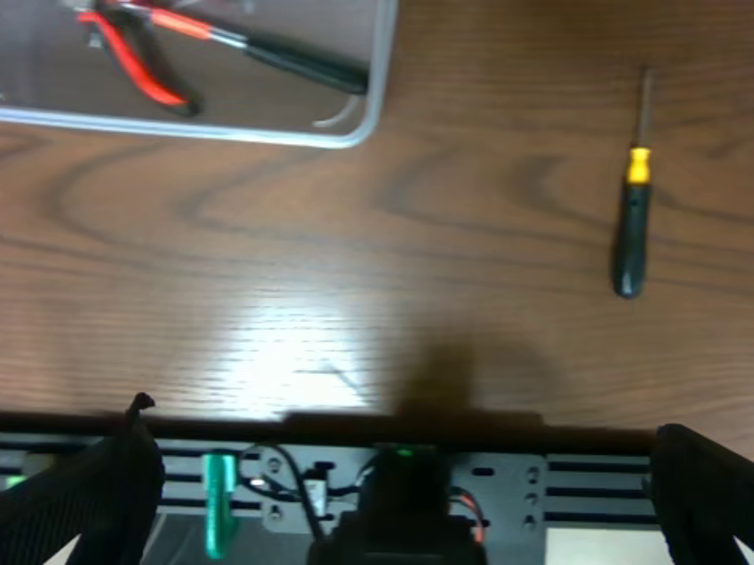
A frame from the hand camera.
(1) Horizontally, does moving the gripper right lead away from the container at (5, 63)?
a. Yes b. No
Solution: a.
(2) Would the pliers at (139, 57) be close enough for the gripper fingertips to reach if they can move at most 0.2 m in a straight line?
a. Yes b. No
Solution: b.
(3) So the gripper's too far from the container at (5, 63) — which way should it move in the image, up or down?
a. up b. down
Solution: a.
